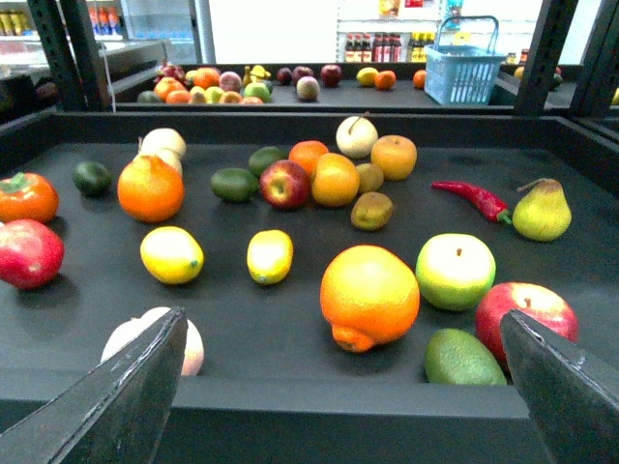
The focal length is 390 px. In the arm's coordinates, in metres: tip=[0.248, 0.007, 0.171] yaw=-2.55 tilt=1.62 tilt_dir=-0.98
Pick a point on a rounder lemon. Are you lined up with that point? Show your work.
Rounder lemon: at (170, 255)
Spot straight below the gripper: below the picture
Offset right in the picture ≈ -0.175 m
Offset up in the picture ≈ 0.314 m
Picture right, in the arm's axes = (cos(yaw), sin(yaw)) = (cos(-2.55), sin(-2.55)) = (-0.830, -0.558)
Picture up, in the arm's axes = (-sin(yaw), cos(yaw)) = (0.558, -0.830)
Move = offset right × picture right + offset up × picture up = -0.175 × (-0.830, -0.558) + 0.314 × (0.558, -0.830) = (0.320, -0.163) m
Target = tip + move = (0.248, 0.007) + (0.320, -0.163) = (0.568, -0.156) m
Distance to move = √(0.320² + (-0.163)²) = 0.359 m
Lined up (within 0.02 m)? 0.359 ≥ 0.02, so no
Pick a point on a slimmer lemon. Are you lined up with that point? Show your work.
Slimmer lemon: at (270, 255)
Spot straight below the gripper: below the picture
Offset right in the picture ≈ -0.060 m
Offset up in the picture ≈ 0.332 m
Picture right, in the arm's axes = (cos(yaw), sin(yaw)) = (cos(-2.55), sin(-2.55)) = (-0.830, -0.558)
Picture up, in the arm's axes = (-sin(yaw), cos(yaw)) = (0.558, -0.830)
Move = offset right × picture right + offset up × picture up = -0.060 × (-0.830, -0.558) + 0.332 × (0.558, -0.830) = (0.235, -0.242) m
Target = tip + move = (0.248, 0.007) + (0.235, -0.242) = (0.483, -0.235) m
Distance to move = √(0.235² + (-0.242)²) = 0.337 m
Lined up (within 0.02 m)? 0.337 ≥ 0.02, so no
